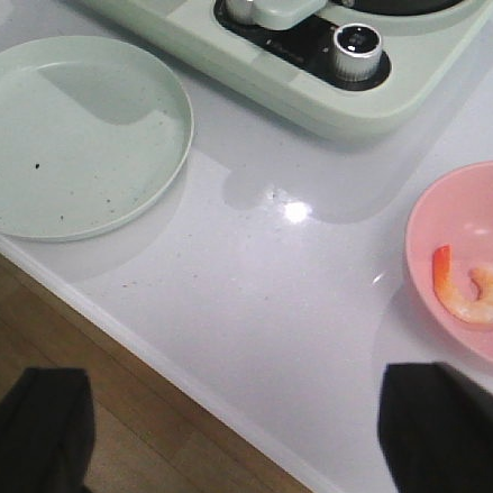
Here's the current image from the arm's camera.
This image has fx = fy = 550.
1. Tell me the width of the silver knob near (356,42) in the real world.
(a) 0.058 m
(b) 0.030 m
(b) 0.030 m
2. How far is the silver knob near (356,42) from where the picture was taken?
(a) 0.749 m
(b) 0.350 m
(b) 0.350 m
